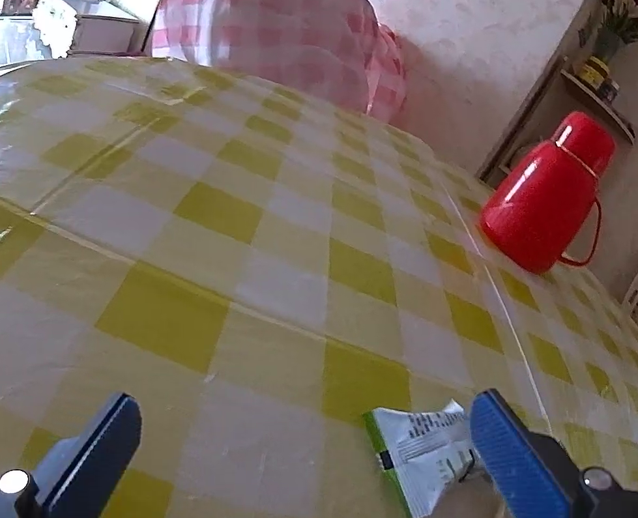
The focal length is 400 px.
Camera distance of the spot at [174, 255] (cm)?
About 21.9 cm.
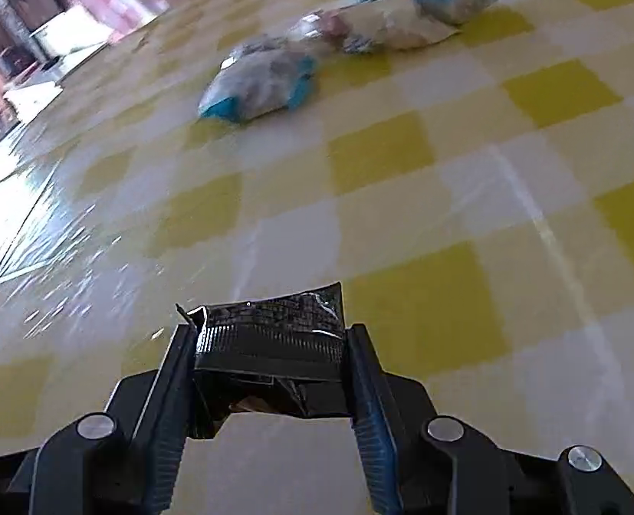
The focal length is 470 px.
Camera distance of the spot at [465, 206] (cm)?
About 20.1 cm.
